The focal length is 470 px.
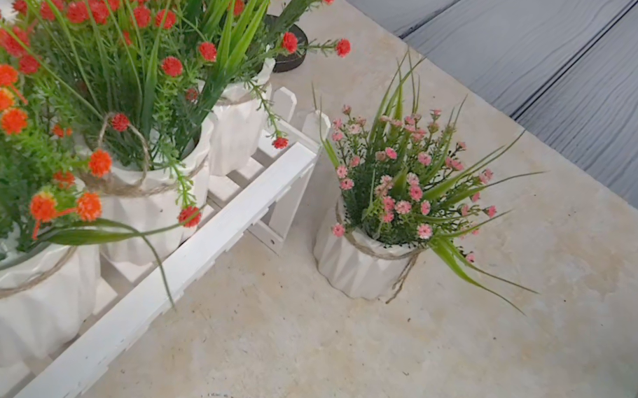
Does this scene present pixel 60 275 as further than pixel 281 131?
No

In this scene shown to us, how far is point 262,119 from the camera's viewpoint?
0.34 meters

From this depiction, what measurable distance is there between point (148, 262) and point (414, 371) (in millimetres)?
279

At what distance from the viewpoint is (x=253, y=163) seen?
1.200ft

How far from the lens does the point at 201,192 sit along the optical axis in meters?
0.29

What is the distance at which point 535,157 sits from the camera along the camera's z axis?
2.369ft

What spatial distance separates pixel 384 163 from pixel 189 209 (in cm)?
19.9

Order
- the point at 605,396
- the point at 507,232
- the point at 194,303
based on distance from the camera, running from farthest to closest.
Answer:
the point at 507,232 → the point at 605,396 → the point at 194,303

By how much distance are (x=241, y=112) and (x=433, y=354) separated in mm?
294

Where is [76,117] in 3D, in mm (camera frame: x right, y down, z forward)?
(-109, -33, 192)

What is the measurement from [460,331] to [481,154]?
10.26 inches

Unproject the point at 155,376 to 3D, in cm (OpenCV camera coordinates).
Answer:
(-13.5, 13.7, 38.0)

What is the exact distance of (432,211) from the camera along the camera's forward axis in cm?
40.7

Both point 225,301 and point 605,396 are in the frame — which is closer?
point 225,301

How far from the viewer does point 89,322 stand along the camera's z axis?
0.25 meters

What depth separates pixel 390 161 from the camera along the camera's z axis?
430mm

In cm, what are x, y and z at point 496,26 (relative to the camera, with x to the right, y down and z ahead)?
(26.3, -25.5, 80.5)

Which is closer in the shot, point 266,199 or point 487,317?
point 266,199

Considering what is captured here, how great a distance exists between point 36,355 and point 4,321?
4.0 centimetres

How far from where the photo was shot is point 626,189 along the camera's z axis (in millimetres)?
800

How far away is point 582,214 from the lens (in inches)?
26.58

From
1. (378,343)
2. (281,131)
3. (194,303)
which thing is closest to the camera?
(281,131)

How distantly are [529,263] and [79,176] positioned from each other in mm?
507
